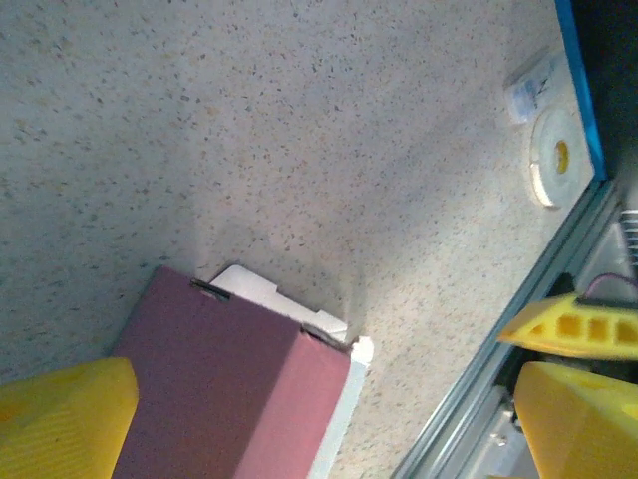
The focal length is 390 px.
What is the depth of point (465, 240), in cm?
38.8
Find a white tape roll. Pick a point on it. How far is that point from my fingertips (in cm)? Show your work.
Where the fingertips would meet: pixel (324, 381), depth ≈ 9.3 cm
White tape roll: pixel (559, 150), depth ≈ 48.0 cm
Ahead = object depth - fingertip depth = 48.0 - 9.3 = 38.7 cm
Right of the fingertips ≈ 29.9 cm
Down from the fingertips ≈ -14.5 cm
Distance = √(ahead² + right² + down²) = √(38.7² + 29.9² + (-14.5)²) = 51.0 cm
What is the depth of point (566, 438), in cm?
7.5
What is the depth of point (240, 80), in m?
0.243
